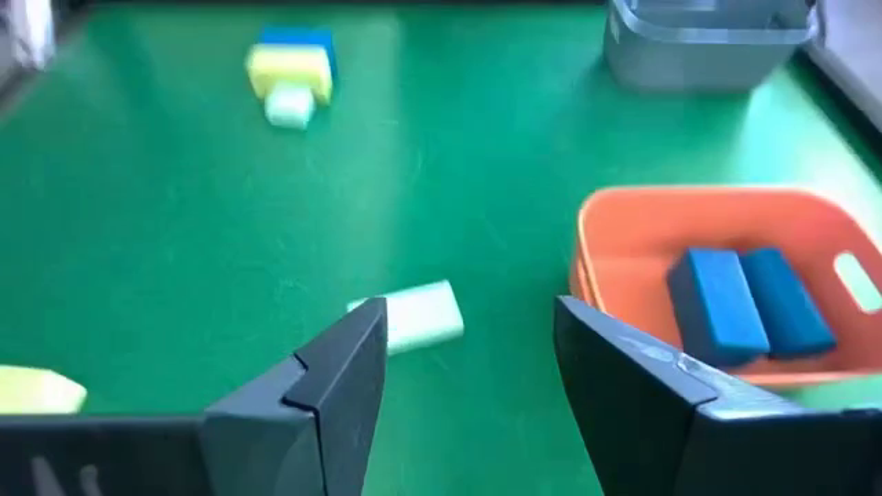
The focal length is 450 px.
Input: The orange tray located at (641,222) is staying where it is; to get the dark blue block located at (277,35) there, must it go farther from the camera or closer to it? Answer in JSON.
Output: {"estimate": "closer"}
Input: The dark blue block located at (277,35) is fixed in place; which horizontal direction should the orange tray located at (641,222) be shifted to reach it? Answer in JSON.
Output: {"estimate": "left"}
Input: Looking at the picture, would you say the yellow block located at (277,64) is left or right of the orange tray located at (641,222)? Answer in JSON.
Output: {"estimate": "left"}
